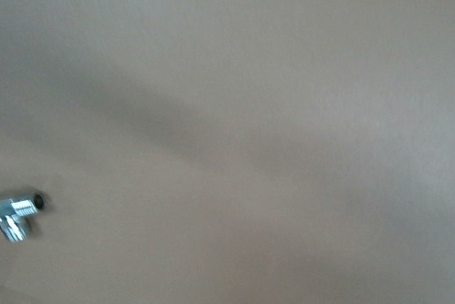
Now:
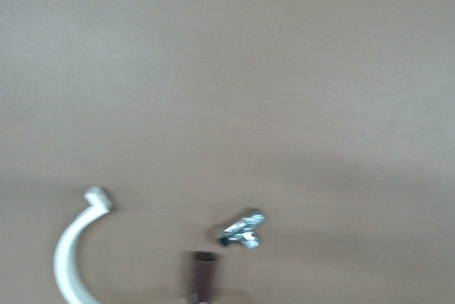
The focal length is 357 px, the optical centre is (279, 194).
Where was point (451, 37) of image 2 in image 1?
[375, 58]
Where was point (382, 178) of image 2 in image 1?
[228, 210]
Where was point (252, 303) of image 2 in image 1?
out of view
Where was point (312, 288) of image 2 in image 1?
out of view
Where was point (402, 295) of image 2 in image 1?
out of view
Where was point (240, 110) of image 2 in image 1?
[40, 51]
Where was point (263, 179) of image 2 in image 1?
[58, 157]
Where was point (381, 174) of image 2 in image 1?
[227, 204]
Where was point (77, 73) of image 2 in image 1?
out of view
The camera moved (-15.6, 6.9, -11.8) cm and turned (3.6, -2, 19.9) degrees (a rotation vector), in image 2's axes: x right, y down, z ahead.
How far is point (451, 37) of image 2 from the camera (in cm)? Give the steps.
Same point in image 1: (375, 58)
Lens distortion: small
Corrected for the turn = (375, 58) rotated by (-3.6, 2, -19.9) degrees = (338, 56)
Disparity in x = 338 − 451 = -113 px
Pixels from centre = 338 − 279 = 59 px
Depth = (focal length × move right − pixels from centre × move ahead) / disparity = (357 × (-15.6) − 59 × (-11.8)) / (-113) = (-5569.2 − (-696.2)) / (-113) = -4873 / (-113) = 43.1 cm
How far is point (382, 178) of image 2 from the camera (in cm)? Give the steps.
Same point in image 1: (228, 210)
Lens distortion: small
Corrected for the turn = (228, 210) rotated by (-3.6, 2, -19.9) degrees = (252, 246)
Disparity in x = 252 − 382 = -130 px
Pixels from centre = 252 − 279 = -27 px
Depth = (focal length × move right − pixels from centre × move ahead) / disparity = (357 × (-15.6) − (-27) × (-11.8)) / (-130) = (-5569.2 − 318.6) / (-130) = -5887.8 / (-130) = 45.3 cm
